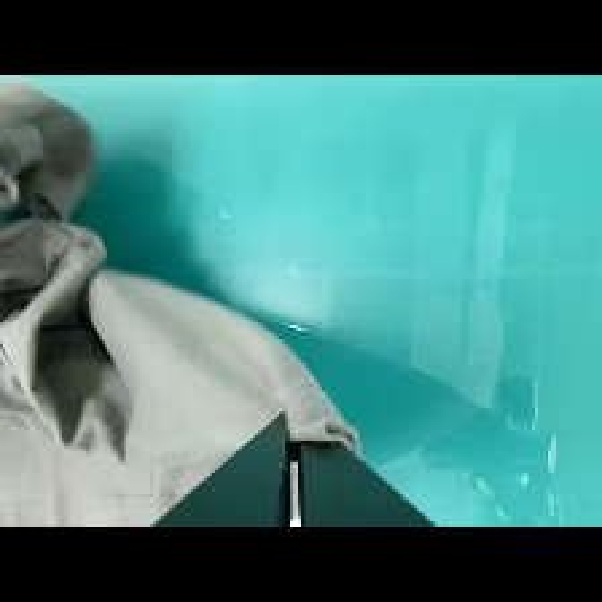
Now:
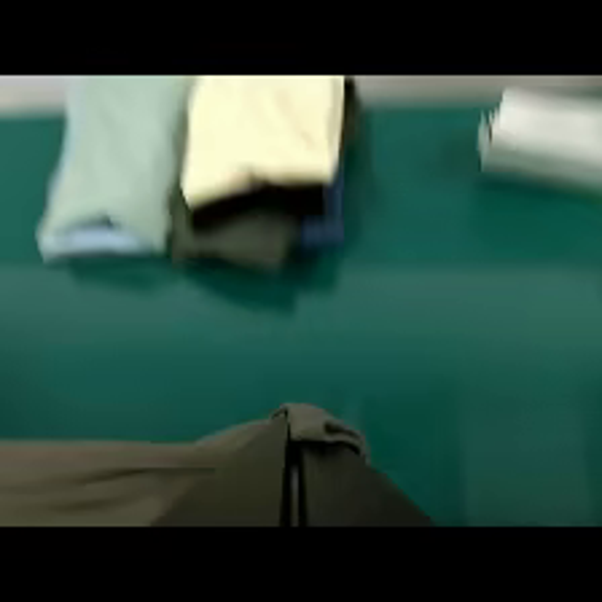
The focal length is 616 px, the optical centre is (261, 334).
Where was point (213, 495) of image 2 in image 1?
on the gripper
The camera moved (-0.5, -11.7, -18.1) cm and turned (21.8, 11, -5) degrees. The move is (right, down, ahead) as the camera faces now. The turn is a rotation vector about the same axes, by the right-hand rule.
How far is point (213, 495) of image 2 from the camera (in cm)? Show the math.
Same point in image 1: it moves with the camera, so can't triangulate
Depth by eye ≈ 11.6 cm
